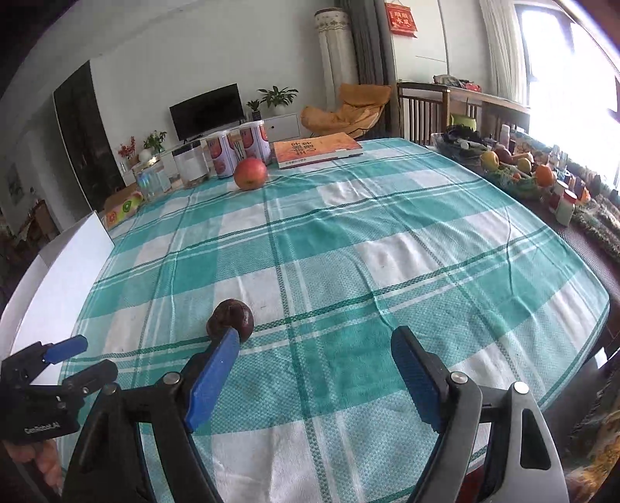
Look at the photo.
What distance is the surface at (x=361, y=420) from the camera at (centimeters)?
14.2 cm
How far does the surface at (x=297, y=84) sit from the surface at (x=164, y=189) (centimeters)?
261.5 cm
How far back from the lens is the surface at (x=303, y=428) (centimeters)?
14.2 cm
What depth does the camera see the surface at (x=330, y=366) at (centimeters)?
17.6 cm
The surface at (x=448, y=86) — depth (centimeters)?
119.3 cm
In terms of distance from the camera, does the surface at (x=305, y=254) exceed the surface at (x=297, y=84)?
no
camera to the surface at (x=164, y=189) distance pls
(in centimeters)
53.3 cm
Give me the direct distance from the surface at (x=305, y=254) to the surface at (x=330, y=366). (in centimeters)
14.4 cm
